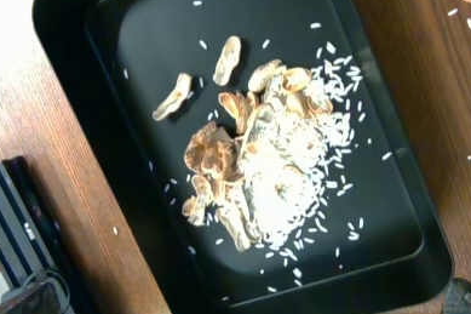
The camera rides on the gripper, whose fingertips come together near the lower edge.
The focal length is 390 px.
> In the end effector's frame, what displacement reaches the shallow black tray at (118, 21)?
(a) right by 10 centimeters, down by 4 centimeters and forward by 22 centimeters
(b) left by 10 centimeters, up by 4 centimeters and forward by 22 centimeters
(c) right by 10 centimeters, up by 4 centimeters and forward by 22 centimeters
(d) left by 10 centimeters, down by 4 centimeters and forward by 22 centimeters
(b) left by 10 centimeters, up by 4 centimeters and forward by 22 centimeters
